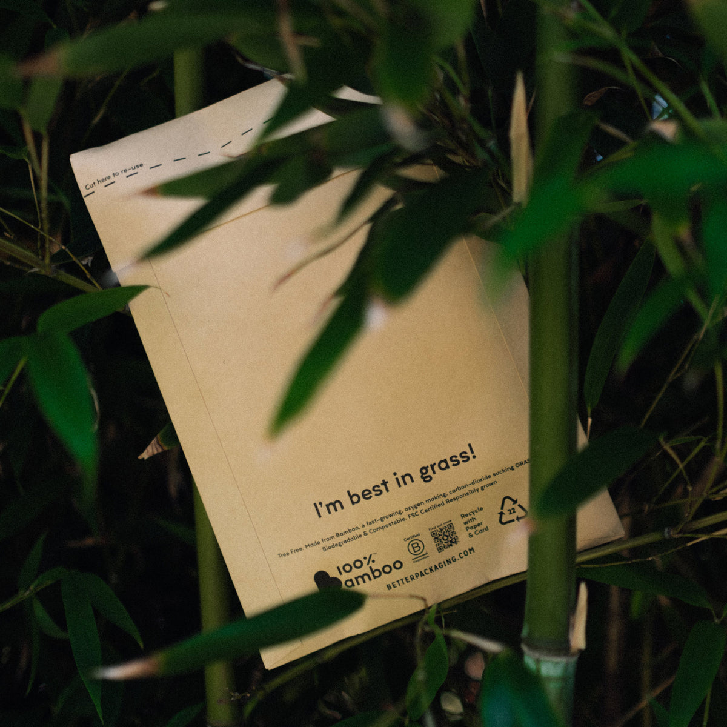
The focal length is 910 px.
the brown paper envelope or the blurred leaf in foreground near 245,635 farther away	the brown paper envelope
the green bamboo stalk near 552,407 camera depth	0.51 m
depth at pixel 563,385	0.51 m
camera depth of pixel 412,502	0.64 m
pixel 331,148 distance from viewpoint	0.45 m
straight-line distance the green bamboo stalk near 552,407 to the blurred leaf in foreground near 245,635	0.21 m
